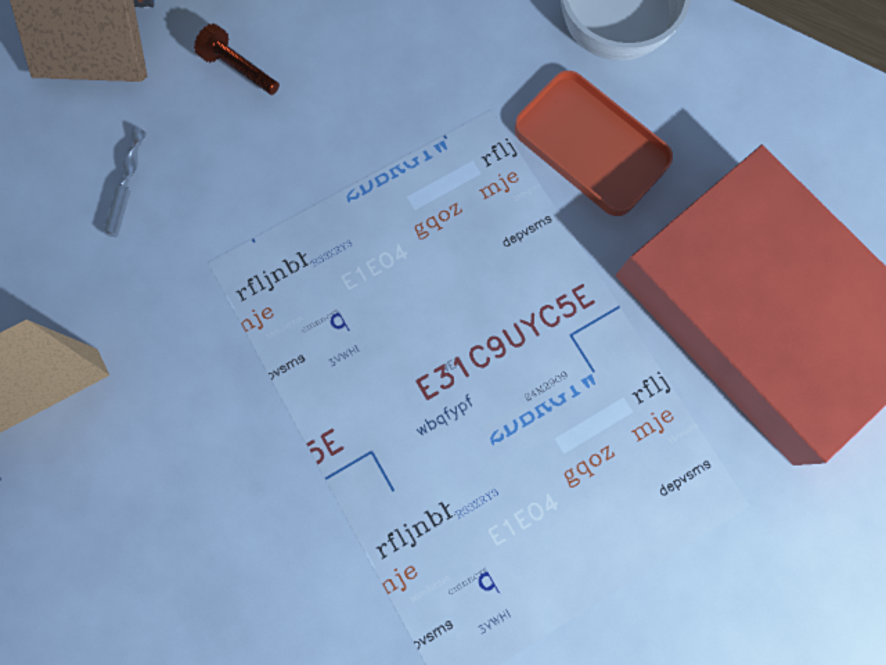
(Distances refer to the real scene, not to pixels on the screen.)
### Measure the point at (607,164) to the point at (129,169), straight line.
Approximately 30.9 centimetres

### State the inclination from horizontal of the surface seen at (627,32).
Approximately 0°

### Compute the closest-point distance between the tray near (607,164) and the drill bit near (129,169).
Approximately 24.2 centimetres

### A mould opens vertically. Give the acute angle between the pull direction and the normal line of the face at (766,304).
Approximately 0°

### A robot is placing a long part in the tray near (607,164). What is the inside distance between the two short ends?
Approximately 9.2 centimetres

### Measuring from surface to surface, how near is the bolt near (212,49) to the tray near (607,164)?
Approximately 15.6 centimetres

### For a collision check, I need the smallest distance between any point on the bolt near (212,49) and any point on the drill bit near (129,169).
Approximately 6.1 centimetres

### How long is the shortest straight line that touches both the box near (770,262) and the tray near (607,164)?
Approximately 2.5 centimetres

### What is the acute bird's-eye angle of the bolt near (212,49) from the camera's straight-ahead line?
Approximately 53°

